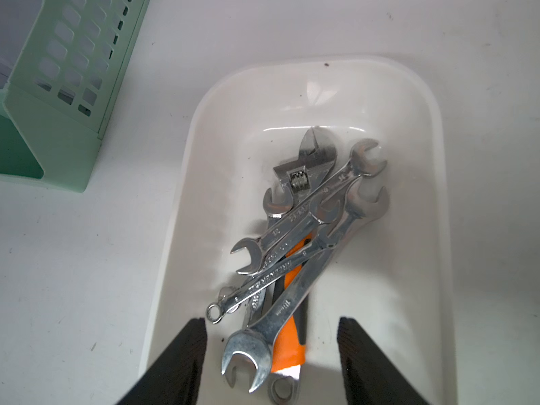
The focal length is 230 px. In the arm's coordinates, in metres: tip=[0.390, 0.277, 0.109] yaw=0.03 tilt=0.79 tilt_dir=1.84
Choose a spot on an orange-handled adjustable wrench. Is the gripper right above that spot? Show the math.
Orange-handled adjustable wrench: at (310, 163)
Where the gripper would land: (293, 306)
Error right in the image ≈ 0.016 m
Error up in the image ≈ 0.108 m
Image right, in the arm's axes = (cos(yaw), sin(yaw)) = (cos(0.03), sin(0.03)) = (1.000, 0.030)
Image up, in the arm's axes = (-sin(yaw), cos(yaw)) = (-0.030, 1.000)
Move = error right × image right + error up × image up = 0.016 × (1.000, 0.030) + 0.108 × (-0.030, 1.000) = (0.013, 0.108) m
Goal = tip + move = (0.390, 0.277) + (0.013, 0.108) = (0.403, 0.385) m
Length of the move = √(0.013² + 0.108²) = 0.109 m
Lined up (within 0.02 m)? 0.109 ≥ 0.02, so no
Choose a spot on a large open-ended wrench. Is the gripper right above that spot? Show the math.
Large open-ended wrench: at (245, 353)
Where the gripper would land: (293, 306)
Error right in the image ≈ -0.034 m
Error up in the image ≈ -0.030 m
Image right, in the arm's axes = (cos(yaw), sin(yaw)) = (cos(0.03), sin(0.03)) = (1.000, 0.030)
Image up, in the arm's axes = (-sin(yaw), cos(yaw)) = (-0.030, 1.000)
Move = error right × image right + error up × image up = -0.034 × (1.000, 0.030) + (-0.030) × (-0.030, 1.000) = (-0.033, -0.031) m
Goal = tip + move = (0.390, 0.277) + (-0.033, -0.031) = (0.357, 0.246) m
Length of the move = √((-0.033)² + (-0.031)²) = 0.045 m
Lined up (within 0.02 m)? 0.045 ≥ 0.02, so no
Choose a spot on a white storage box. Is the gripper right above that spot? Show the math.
White storage box: at (409, 297)
Where the gripper would land: (293, 306)
Error right in the image ≈ 0.081 m
Error up in the image ≈ 0.008 m
Image right, in the arm's axes = (cos(yaw), sin(yaw)) = (cos(0.03), sin(0.03)) = (1.000, 0.030)
Image up, in the arm's axes = (-sin(yaw), cos(yaw)) = (-0.030, 1.000)
Move = error right × image right + error up × image up = 0.081 × (1.000, 0.030) + 0.008 × (-0.030, 1.000) = (0.081, 0.010) m
Goal = tip + move = (0.390, 0.277) + (0.081, 0.010) = (0.471, 0.287) m
Length of the move = √(0.081² + 0.010²) = 0.082 m
Lined up (within 0.02 m)? 0.082 ≥ 0.02, so no
